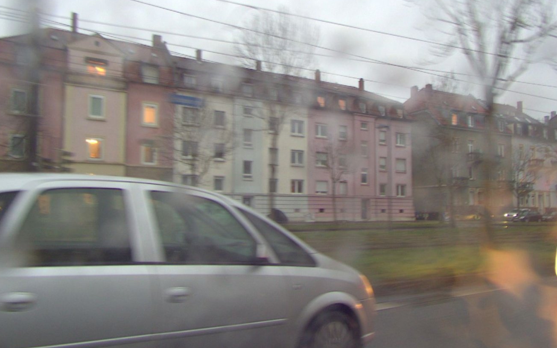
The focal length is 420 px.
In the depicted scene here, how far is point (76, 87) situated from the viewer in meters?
34.2

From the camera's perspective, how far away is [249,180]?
138 ft

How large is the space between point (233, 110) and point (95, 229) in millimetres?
40068

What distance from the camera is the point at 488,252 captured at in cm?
986

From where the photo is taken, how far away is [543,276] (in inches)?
264

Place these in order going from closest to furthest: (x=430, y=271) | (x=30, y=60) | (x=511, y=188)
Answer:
(x=30, y=60)
(x=430, y=271)
(x=511, y=188)

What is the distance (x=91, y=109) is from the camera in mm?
34847

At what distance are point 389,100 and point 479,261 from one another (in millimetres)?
47348

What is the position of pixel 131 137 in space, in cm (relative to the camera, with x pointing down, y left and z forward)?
(-310, 1312, 3709)

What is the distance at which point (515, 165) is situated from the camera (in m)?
64.4

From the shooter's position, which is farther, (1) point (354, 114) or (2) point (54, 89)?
(1) point (354, 114)

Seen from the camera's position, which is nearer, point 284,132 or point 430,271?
point 430,271

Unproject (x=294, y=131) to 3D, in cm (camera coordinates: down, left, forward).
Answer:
(-436, -169, 4577)

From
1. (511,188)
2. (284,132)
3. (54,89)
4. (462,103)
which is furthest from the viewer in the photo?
(511,188)

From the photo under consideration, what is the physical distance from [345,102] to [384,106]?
247 inches

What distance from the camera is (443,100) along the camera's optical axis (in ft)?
87.2

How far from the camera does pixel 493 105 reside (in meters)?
10.5

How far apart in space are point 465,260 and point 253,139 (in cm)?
3489

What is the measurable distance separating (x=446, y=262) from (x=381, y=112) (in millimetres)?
45629

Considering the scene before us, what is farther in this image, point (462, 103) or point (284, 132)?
point (284, 132)

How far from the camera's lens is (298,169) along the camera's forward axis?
150 ft

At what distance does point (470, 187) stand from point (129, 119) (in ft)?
152

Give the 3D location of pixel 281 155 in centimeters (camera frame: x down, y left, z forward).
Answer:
(-187, -23, 4459)
